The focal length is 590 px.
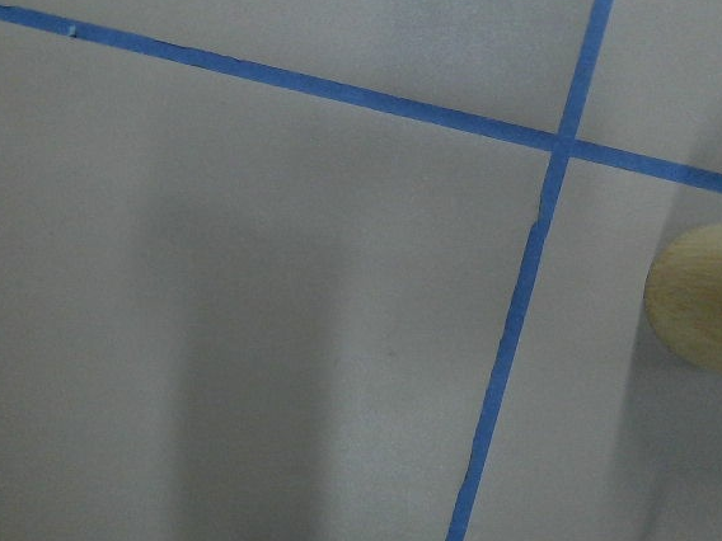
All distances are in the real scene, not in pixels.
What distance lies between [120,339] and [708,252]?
323 millimetres

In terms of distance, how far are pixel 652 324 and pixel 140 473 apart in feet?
1.02

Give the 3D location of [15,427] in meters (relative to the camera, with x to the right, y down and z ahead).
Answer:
(-0.210, 0.095, 0.354)

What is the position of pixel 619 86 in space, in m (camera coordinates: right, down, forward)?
(0.144, -0.102, 0.329)

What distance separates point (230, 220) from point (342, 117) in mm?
88

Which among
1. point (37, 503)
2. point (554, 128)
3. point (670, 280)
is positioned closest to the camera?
point (670, 280)

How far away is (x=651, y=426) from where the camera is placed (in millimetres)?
341

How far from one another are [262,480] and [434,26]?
0.28 m

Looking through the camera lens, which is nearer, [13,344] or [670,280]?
[670,280]

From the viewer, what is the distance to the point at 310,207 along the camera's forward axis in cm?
33.9

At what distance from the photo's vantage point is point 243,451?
351mm

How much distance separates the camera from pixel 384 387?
0.34m

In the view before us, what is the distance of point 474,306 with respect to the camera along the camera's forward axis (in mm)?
340

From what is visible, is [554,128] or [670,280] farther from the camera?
[554,128]

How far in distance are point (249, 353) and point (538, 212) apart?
0.609ft

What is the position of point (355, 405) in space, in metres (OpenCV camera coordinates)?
(-0.003, 0.080, 0.347)

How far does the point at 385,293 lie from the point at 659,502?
20.0 centimetres

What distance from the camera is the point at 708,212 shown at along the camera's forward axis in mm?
332

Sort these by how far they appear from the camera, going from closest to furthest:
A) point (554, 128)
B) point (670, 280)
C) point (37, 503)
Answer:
point (670, 280), point (554, 128), point (37, 503)

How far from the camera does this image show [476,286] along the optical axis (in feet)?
1.11

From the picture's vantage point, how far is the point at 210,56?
0.33 meters

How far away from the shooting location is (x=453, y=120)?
333mm
